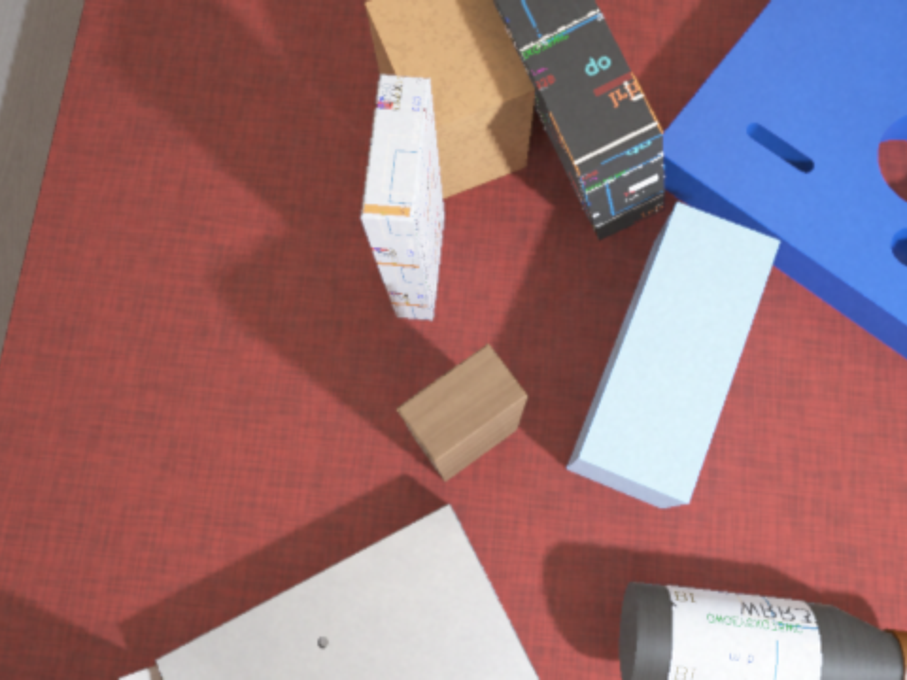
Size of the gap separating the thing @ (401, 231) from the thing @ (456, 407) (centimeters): 4.5 centimeters
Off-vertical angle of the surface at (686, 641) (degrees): 86 deg
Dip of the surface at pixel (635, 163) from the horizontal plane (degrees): 90 deg
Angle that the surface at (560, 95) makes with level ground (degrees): 14 deg
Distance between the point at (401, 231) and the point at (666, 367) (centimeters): 13.6 centimeters
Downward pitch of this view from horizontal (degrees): 76 deg
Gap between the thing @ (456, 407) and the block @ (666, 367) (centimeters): 3.0 centimeters
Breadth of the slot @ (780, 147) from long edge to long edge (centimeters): 0.9 centimeters
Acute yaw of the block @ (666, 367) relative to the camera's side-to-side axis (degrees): 67 deg
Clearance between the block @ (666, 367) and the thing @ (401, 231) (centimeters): 9.0 centimeters
